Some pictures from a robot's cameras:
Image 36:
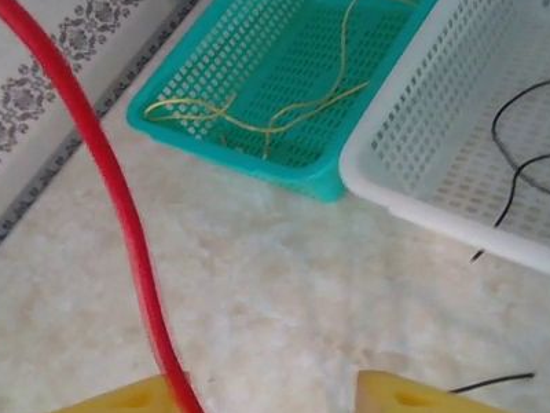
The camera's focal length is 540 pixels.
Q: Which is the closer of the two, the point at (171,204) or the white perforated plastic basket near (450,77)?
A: white perforated plastic basket near (450,77)
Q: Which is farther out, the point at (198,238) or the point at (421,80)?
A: point at (198,238)
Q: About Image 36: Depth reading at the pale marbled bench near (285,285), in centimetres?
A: 51.6
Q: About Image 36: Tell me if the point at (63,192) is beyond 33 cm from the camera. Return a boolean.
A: True
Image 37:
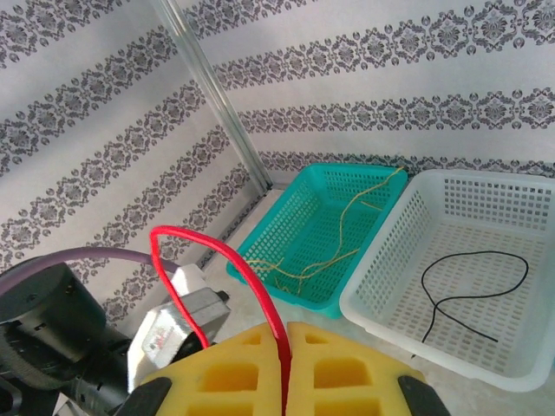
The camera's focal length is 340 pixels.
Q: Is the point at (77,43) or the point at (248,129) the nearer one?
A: point at (77,43)
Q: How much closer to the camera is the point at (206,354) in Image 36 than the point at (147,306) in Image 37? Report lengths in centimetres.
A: 35.6
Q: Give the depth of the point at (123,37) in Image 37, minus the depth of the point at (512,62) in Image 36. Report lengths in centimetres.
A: 17.5
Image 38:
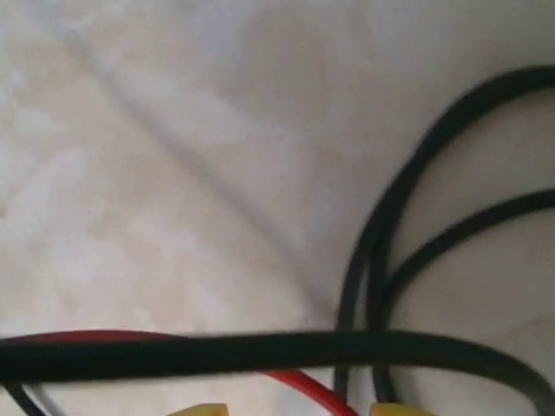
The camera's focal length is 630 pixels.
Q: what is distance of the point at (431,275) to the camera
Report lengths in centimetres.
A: 11.1
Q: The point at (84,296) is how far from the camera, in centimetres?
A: 15.2
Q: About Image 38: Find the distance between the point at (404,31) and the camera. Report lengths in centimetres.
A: 10.9
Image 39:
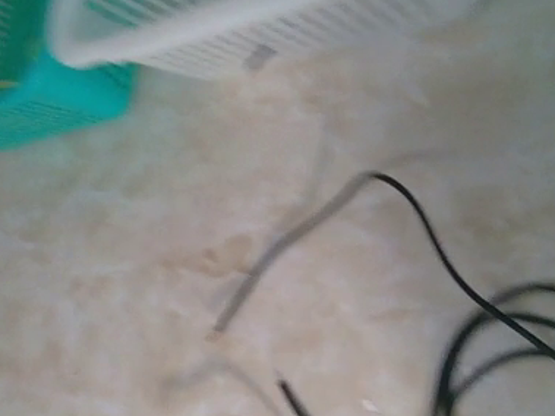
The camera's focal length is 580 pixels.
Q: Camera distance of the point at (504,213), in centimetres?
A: 28.0
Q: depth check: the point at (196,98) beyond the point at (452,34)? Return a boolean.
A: True
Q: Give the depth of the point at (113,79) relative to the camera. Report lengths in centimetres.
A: 43.5
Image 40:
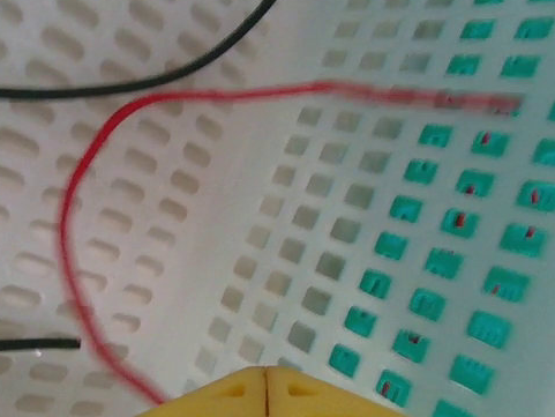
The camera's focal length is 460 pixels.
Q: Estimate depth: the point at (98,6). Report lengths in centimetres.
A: 11.9
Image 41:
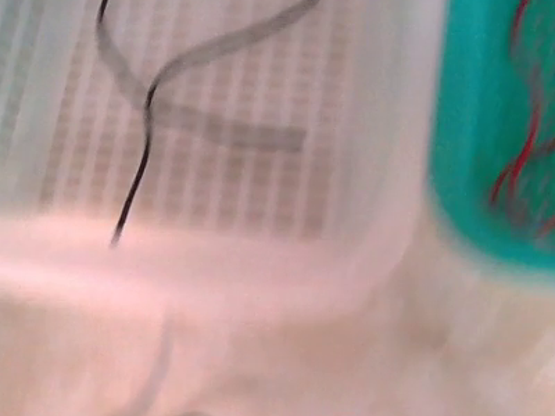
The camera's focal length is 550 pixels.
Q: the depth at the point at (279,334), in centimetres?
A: 28.0
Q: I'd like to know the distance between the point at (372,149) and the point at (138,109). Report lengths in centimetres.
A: 13.8
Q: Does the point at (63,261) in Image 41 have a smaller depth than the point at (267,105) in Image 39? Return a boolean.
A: True
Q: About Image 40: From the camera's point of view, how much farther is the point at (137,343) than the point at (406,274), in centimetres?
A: 3.0
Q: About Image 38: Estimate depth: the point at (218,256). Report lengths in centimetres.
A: 13.3
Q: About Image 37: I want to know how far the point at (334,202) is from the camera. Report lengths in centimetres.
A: 84.6
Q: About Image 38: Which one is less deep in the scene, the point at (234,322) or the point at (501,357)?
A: point at (501,357)
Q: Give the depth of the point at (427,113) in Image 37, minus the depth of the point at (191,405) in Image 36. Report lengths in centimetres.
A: 54.3
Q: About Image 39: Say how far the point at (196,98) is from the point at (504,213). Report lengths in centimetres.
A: 23.3
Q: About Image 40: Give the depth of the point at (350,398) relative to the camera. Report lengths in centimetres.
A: 7.6
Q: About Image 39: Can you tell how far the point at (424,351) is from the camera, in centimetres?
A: 27.9
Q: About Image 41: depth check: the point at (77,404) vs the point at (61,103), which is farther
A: point at (61,103)
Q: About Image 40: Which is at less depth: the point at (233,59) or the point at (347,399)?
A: point at (347,399)
